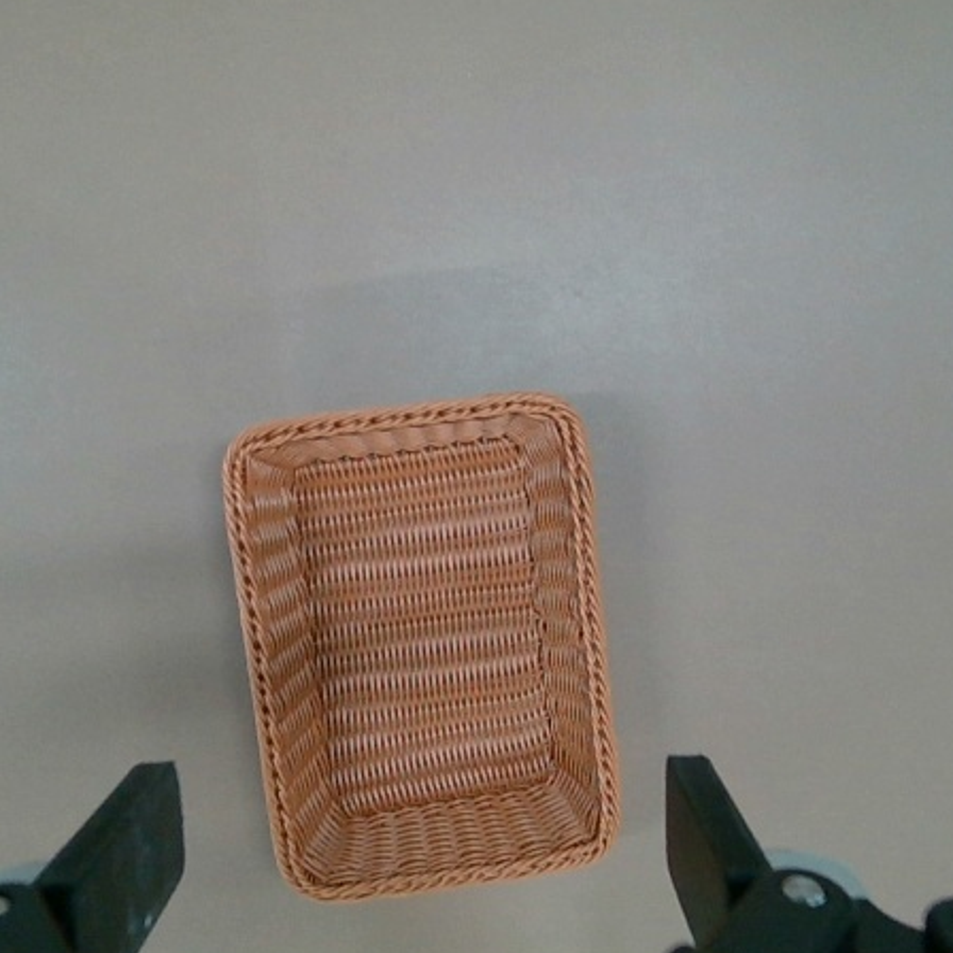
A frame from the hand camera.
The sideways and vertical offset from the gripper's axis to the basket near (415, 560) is 1 in left and 2 in down.
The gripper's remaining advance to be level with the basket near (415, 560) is 18 in.
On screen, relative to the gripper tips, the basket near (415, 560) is higher.
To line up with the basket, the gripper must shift left.
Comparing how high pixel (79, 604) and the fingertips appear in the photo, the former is higher.
